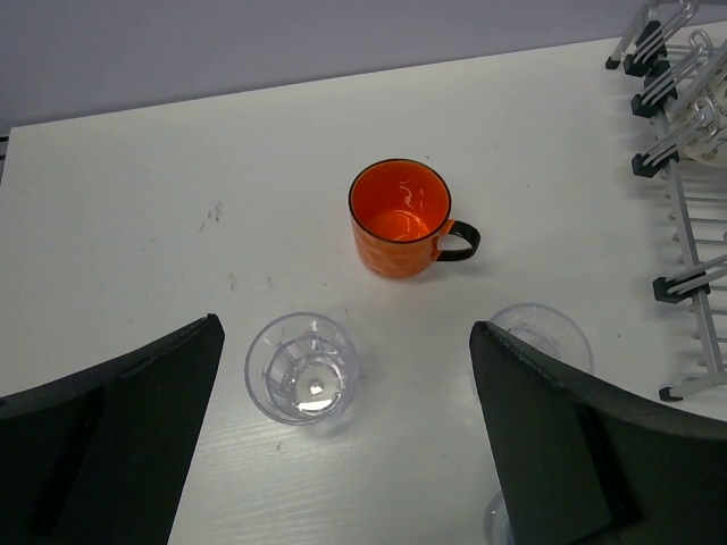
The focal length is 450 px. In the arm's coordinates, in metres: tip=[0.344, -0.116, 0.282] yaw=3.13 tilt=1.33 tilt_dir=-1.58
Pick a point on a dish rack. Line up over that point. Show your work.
Dish rack: at (677, 70)
Going straight down, the gripper lands at: (358, 429)
Error right in the image ≈ 0.294 m
Error up in the image ≈ 0.306 m
Image right, in the arm's axes = (cos(yaw), sin(yaw)) = (cos(3.13), sin(3.13)) = (-1.000, 0.012)
Image up, in the arm's axes = (-sin(yaw), cos(yaw)) = (-0.012, -1.000)
Move = error right × image right + error up × image up = 0.294 × (-1.000, 0.012) + 0.306 × (-0.012, -1.000) = (-0.298, -0.302) m
New position = tip + move = (0.344, -0.116) + (-0.298, -0.302) = (0.046, -0.418) m
Length of the move = √((-0.298)² + (-0.302)²) = 0.424 m
Lined up before moving (within 0.02 m)? 0.424 ≥ 0.02, so no
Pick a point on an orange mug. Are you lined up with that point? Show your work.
Orange mug: at (400, 199)
Going straight down, the gripper lands at: (358, 429)
Error right in the image ≈ 0.039 m
Error up in the image ≈ 0.213 m
Image right, in the arm's axes = (cos(yaw), sin(yaw)) = (cos(3.13), sin(3.13)) = (-1.000, 0.012)
Image up, in the arm's axes = (-sin(yaw), cos(yaw)) = (-0.012, -1.000)
Move = error right × image right + error up × image up = 0.039 × (-1.000, 0.012) + 0.213 × (-0.012, -1.000) = (-0.042, -0.213) m
New position = tip + move = (0.344, -0.116) + (-0.042, -0.213) = (0.302, -0.329) m
Length of the move = √((-0.042)² + (-0.213)²) = 0.217 m
Lined up (within 0.02 m)? 0.217 ≥ 0.02, so no
